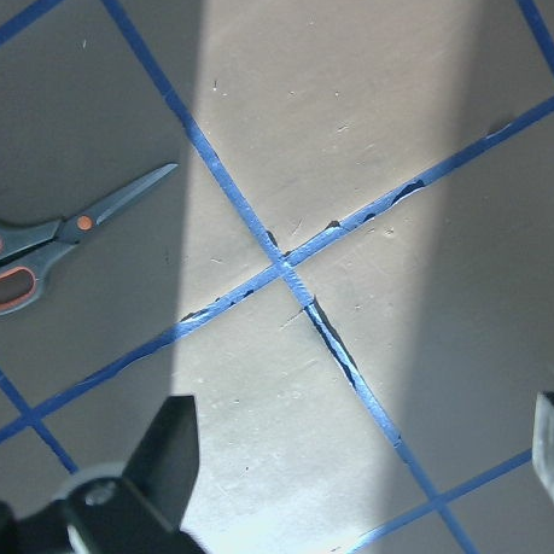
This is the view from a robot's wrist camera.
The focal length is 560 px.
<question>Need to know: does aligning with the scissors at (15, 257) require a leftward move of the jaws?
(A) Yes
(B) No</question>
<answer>(A) Yes</answer>
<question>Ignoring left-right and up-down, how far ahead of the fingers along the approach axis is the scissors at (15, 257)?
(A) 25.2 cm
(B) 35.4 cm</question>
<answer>(A) 25.2 cm</answer>
